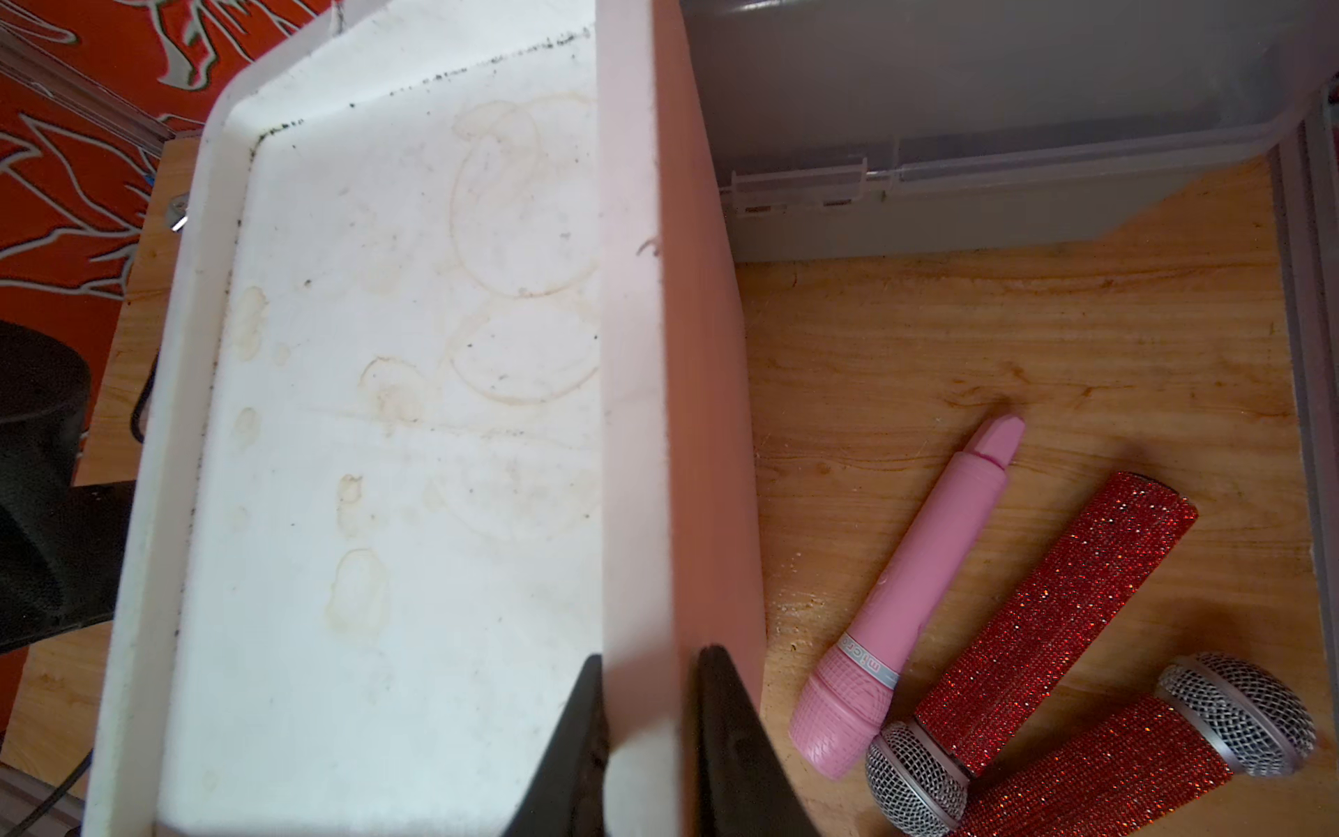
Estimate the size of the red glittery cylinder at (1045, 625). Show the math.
Real size ~ 18.2 cm
Edges: (943, 746), (1164, 485)
Size in pixels = sqrt((1164 - 943)**2 + (746 - 485)**2) = 342 px
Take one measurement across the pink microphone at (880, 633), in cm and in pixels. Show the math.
Real size ~ 22.6 cm
Edges: (813, 764), (990, 420)
Size in pixels = sqrt((990 - 813)**2 + (764 - 420)**2) = 387 px
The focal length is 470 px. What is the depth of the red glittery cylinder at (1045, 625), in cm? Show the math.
Depth = focal length * real size / size in pixels = 470 * 18.2 / 342 = 25.0 cm
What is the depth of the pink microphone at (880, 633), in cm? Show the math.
Depth = focal length * real size / size in pixels = 470 * 22.6 / 387 = 27.4 cm
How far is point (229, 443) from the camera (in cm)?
15.9
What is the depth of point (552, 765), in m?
0.066
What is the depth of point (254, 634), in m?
0.140
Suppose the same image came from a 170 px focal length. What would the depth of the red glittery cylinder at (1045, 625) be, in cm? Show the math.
Depth = focal length * real size / size in pixels = 170 * 18.2 / 342 = 9.0 cm
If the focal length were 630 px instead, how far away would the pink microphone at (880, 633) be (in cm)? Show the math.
Depth = focal length * real size / size in pixels = 630 * 22.6 / 387 = 36.8 cm
